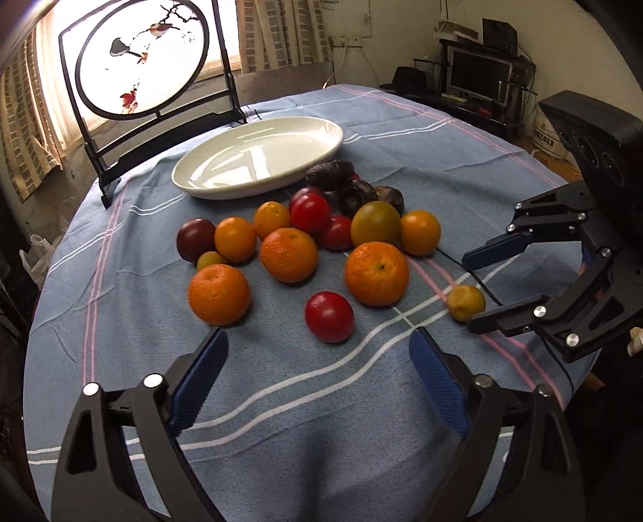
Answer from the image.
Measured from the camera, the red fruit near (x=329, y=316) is 5.5 inches away.
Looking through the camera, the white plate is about 13.4 inches away.
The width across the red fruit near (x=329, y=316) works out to 1.1 inches.
